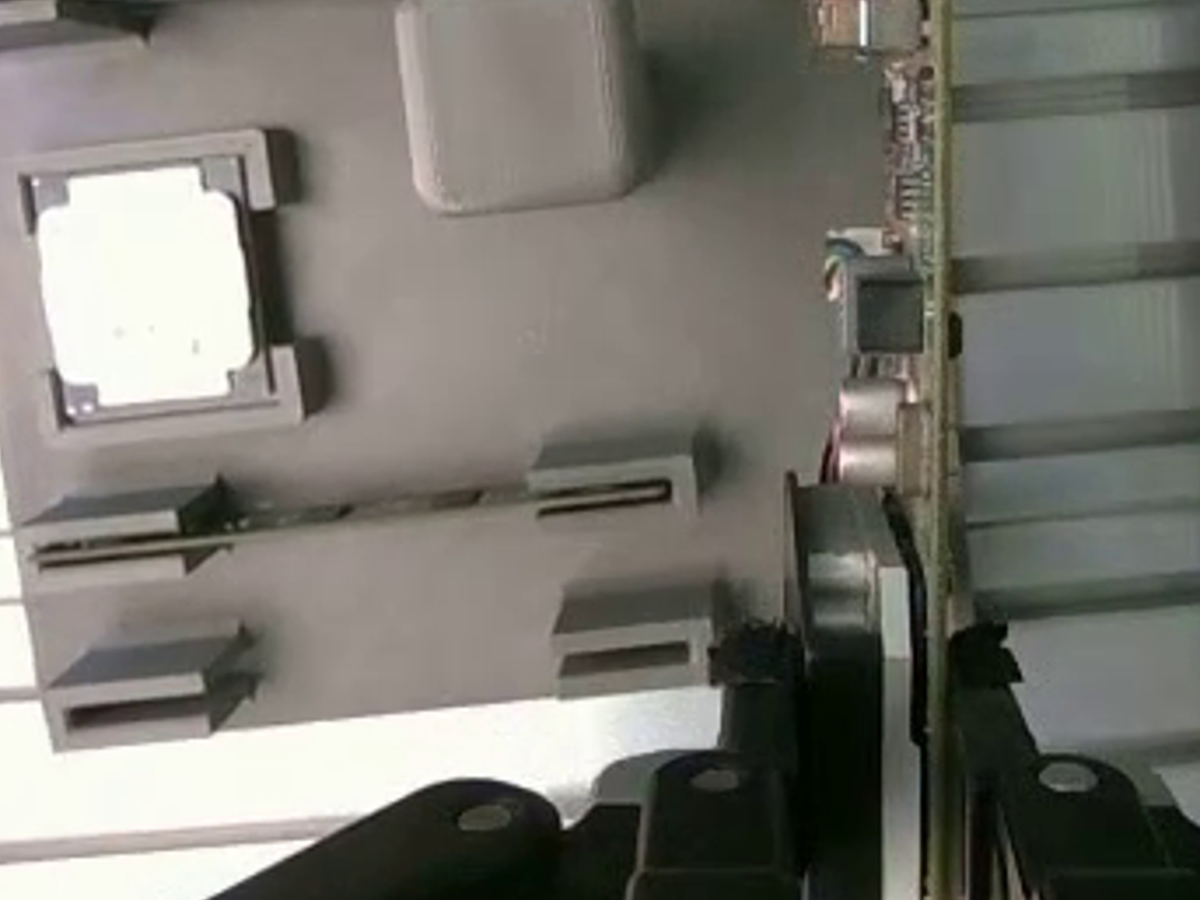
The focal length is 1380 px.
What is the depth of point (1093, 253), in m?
0.321
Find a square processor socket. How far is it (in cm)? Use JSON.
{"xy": [148, 225], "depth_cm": 29.4}
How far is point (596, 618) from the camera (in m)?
0.306
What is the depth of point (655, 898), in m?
0.087
